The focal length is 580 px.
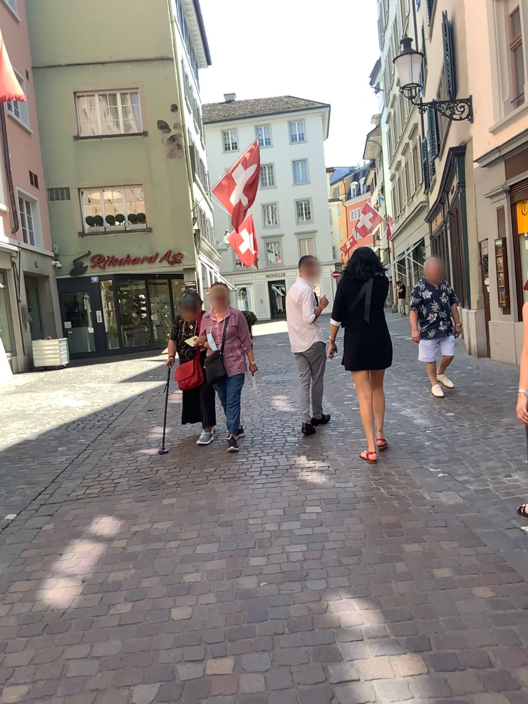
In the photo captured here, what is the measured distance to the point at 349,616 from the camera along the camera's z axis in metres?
2.42

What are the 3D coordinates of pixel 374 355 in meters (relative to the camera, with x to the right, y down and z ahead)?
(0.86, 0.04, 4.62)

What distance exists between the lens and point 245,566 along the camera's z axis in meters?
2.93

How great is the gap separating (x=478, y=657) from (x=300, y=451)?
2912mm

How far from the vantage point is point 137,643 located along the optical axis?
7.67 feet

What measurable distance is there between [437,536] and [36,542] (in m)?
2.34

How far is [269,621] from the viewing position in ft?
7.92

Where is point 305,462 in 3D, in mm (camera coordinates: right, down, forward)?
(321, 894, 4664)

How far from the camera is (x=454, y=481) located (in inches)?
158

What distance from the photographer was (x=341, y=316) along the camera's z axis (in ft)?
15.4

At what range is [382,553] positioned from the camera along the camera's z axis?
2.99m

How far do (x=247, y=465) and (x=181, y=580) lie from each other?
74.6 inches

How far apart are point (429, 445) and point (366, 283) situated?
1.47 metres

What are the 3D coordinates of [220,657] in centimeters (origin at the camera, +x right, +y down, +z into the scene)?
(-17, 116, 220)

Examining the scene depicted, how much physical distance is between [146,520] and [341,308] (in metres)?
2.21

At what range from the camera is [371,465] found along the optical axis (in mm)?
4496

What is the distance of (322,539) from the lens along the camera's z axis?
3.20 metres
